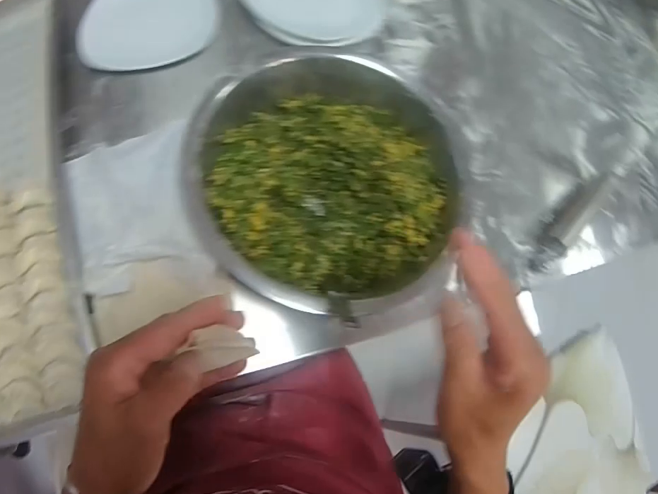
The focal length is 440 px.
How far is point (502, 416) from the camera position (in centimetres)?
22.4

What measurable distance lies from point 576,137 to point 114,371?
0.73 metres

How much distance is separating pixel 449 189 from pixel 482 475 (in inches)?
12.02

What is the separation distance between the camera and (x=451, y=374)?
0.795 ft

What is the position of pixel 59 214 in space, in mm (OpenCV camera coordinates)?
(-270, -42, 380)

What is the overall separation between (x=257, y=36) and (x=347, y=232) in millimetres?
295

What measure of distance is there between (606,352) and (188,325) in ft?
2.46

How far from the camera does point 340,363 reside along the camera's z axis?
545 millimetres

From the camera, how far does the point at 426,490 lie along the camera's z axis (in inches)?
11.44

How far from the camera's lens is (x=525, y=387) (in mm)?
217

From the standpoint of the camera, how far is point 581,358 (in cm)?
65.9

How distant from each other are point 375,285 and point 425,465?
18.3 centimetres

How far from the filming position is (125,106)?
0.45 m

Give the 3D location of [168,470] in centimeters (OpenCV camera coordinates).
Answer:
(-16.6, 22.3, 38.2)

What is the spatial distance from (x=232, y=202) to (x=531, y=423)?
0.55 metres

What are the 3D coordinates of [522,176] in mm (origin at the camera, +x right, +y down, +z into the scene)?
(272, -107, 573)

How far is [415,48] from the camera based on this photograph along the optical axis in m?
0.60

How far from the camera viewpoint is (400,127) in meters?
0.49
